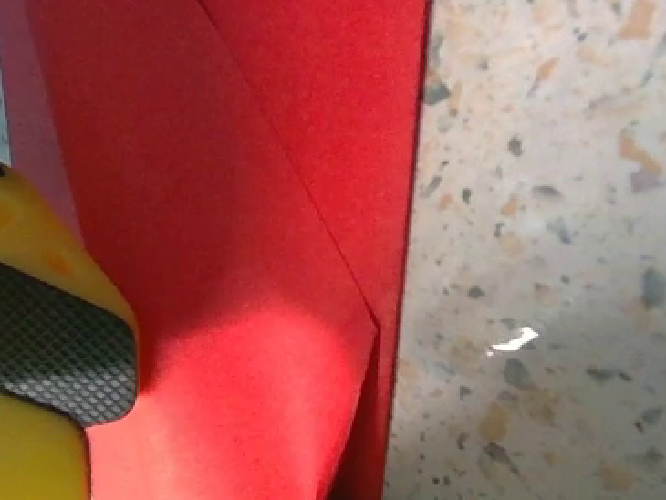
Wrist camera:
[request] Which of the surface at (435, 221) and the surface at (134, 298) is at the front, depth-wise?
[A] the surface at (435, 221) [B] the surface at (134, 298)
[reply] A
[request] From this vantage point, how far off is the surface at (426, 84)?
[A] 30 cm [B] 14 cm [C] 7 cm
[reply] C
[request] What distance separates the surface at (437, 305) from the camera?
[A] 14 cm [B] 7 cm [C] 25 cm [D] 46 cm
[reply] B
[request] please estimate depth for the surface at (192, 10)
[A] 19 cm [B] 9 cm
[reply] B
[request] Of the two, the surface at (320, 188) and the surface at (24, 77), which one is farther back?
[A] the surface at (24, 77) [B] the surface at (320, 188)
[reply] A
